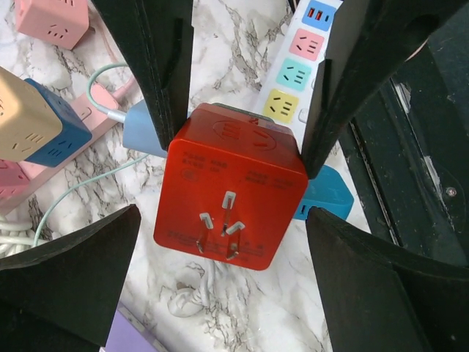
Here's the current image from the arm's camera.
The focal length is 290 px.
What translation, in m, carries the fingertip point onto the pink charger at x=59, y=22? Express it along the camera axes: x right, y down, z forward. -> (-0.196, -0.198, 0.176)
Assuming camera axes x right, y down, z forward, what's the position vector of the red cube socket with respect to the gripper fingertips, in m? -> (0.006, -0.018, -0.029)
